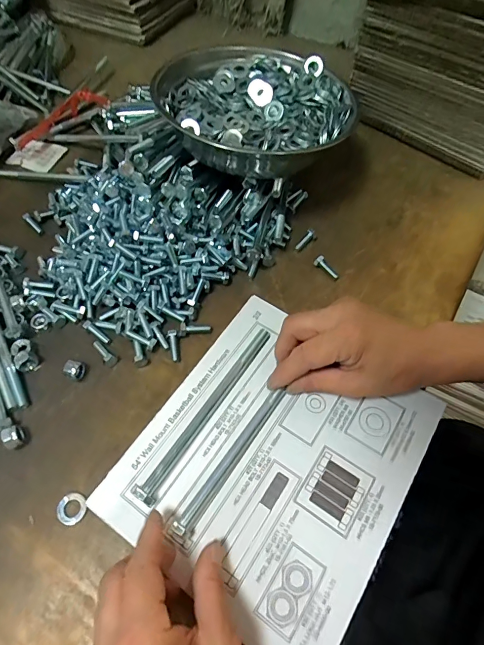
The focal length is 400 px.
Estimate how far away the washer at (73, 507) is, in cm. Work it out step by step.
Endpoints: (70, 492), (70, 526)
Actual size ≈ 2.7 cm
Size in pixels = 526 - 492 = 34 px
Depth = focal length * actual size / size in pixels = 400 * 2.7 / 34 = 31.8 cm
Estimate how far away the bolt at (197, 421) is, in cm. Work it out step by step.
Endpoints: (260, 330), (141, 500)
Actual size ≈ 17.0 cm
Size in pixels = sqrt((260 - 141)^2 + (500 - 330)^2) = 208 px
Depth = focal length * actual size / size in pixels = 400 * 17.0 / 208 = 32.7 cm
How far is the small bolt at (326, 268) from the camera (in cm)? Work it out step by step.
Endpoints: (317, 257), (335, 280)
Actual size ≈ 3.2 cm
Size in pixels = sqrt((335 - 317)^2 + (280 - 257)^2) = 29 px
Depth = focal length * actual size / size in pixels = 400 * 3.2 / 29 = 44.1 cm
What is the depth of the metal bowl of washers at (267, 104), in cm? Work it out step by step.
Endpoints: (151, 99), (358, 118)
Actual size ≈ 22.8 cm
Size in pixels = sqrt((358 - 151)^2 + (118 - 99)^2) = 208 px
Depth = focal length * actual size / size in pixels = 400 * 22.8 / 208 = 43.8 cm
